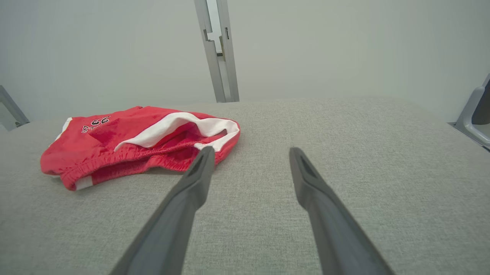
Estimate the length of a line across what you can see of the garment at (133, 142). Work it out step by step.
Physical size ~ 29.1 cm
Opposite edges: (40, 159), (238, 124)
Apparent size = sqrt((238 - 40)**2 + (159 - 124)**2) = 201 px
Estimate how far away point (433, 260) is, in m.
0.144
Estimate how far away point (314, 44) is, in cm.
62.5
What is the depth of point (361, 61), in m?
0.646
